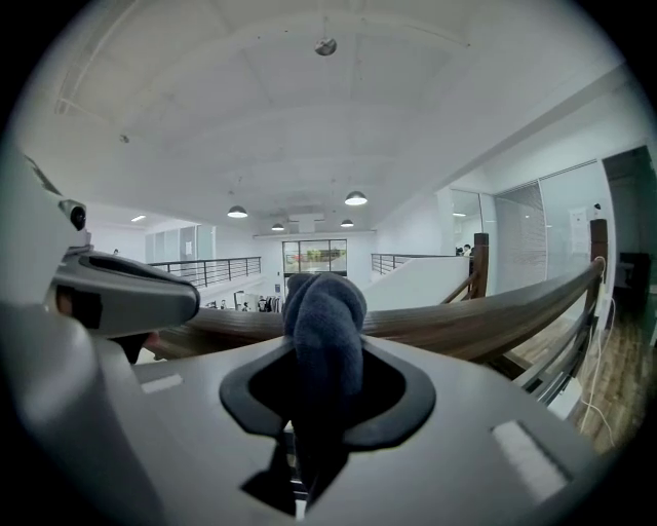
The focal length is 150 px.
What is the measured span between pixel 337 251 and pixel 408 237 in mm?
4460

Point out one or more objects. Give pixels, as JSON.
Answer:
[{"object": "wooden handrail", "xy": [484, 318]}]

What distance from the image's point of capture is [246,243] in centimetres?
675.4

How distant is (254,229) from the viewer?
7.06 meters

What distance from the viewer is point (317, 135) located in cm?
266.0

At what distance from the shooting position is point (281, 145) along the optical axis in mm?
2863

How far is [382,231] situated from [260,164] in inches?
200.03

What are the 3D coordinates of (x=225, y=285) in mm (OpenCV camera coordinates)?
(-3727, 914, 4768)

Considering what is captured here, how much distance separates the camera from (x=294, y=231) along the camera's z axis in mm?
7495

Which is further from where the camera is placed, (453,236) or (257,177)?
(257,177)

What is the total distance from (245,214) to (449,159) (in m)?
4.23

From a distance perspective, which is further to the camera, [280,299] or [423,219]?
[280,299]

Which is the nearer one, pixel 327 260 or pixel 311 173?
pixel 311 173

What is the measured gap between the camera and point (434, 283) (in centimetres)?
153.9

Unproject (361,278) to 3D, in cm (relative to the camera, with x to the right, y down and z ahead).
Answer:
(154.9, 101.6, 778.2)

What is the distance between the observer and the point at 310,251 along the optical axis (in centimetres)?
804.7

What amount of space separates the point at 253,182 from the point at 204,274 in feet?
10.53

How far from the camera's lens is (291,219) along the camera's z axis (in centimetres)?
596.0
